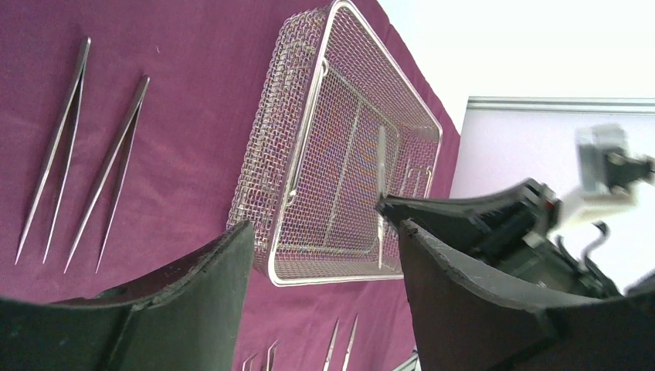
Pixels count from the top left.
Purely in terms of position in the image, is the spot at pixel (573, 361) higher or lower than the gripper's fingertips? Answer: In the image, the spot at pixel (573, 361) appears lower than the gripper's fingertips.
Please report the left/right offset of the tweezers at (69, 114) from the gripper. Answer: To line the gripper up with the tweezers at (69, 114), it needs to move 14.9 centimeters to the left.
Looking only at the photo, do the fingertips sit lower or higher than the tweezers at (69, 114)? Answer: The fingertips are lower in the photo.
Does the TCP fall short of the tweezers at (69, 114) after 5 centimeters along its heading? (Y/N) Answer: Y.
